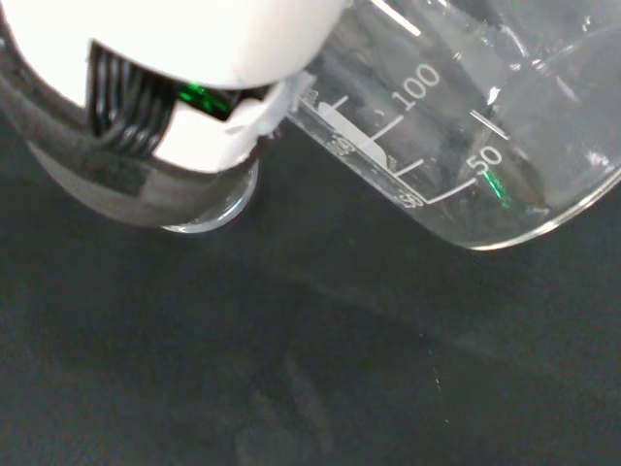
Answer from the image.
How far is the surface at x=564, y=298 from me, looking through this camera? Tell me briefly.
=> Looks like 26.2 cm.
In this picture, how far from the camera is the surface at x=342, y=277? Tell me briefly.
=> Around 27.0 cm.
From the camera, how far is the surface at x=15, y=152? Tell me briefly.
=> Roughly 29.6 cm.
